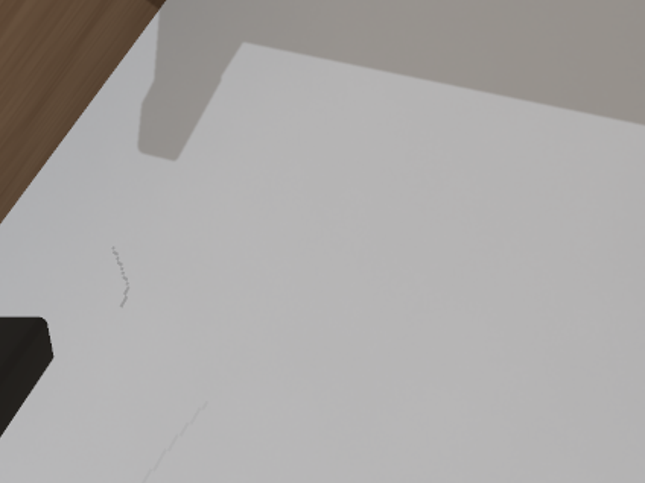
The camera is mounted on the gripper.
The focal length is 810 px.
Which has the lower depth value, pixel 539,91 or pixel 81,205? Answer: Pixel 539,91
Which has the lower depth value, pixel 31,41 or pixel 34,398? Answer: Pixel 31,41
Checking: how far is pixel 81,205 from pixel 419,268? Answer: 7.1 centimeters
Where along the depth axis is pixel 359,213, counting from the camera? Answer: 15.1 centimeters
Tell me the distance between the camera and pixel 362,205. Answer: 15.0 centimeters
Find the depth of pixel 419,268. Answer: 14.7 centimeters
